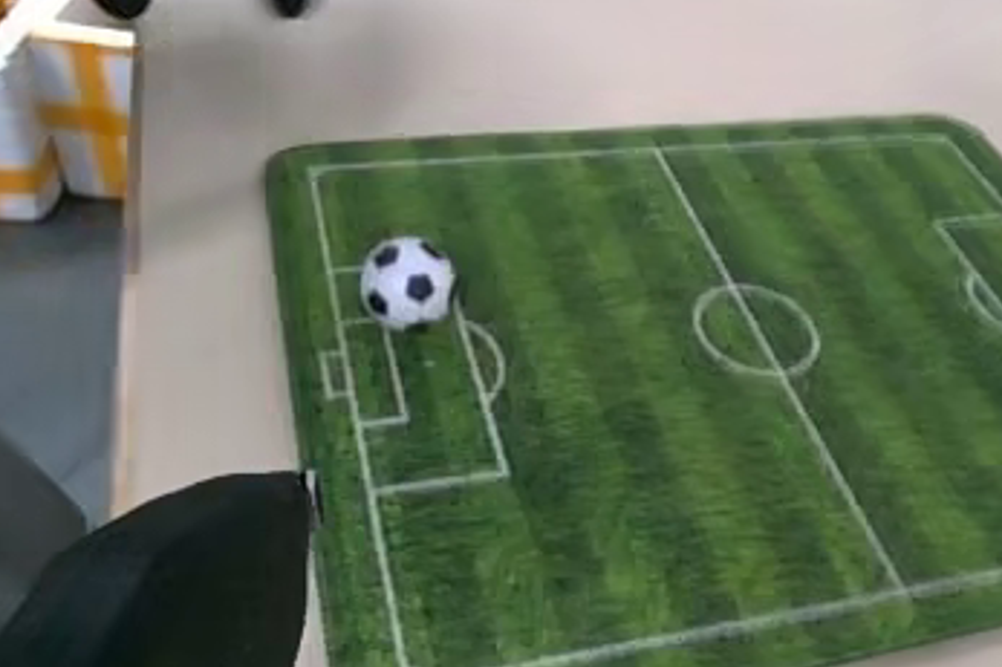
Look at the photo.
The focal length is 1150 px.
Prompt: Would the ball make it through a 10 millimetres-wide passage?
(A) No
(B) Yes
Response: A

Prompt: how far away is the ball from the camera in this shot
(A) 573 millimetres
(B) 272 millimetres
Response: B

